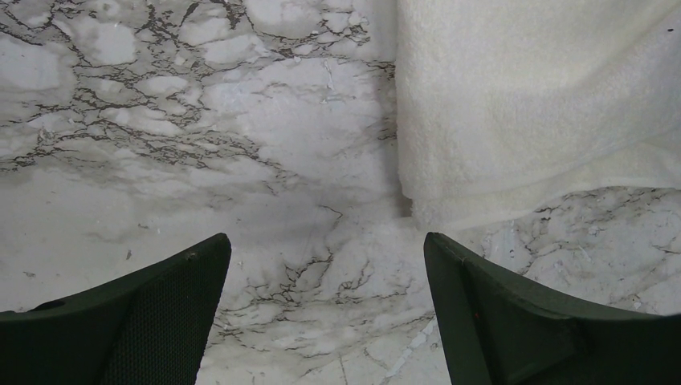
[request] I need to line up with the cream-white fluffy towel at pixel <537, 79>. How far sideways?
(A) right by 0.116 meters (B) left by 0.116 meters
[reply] (A) right by 0.116 meters
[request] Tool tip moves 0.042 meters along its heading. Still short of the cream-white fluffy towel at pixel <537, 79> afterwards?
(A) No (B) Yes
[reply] (B) Yes
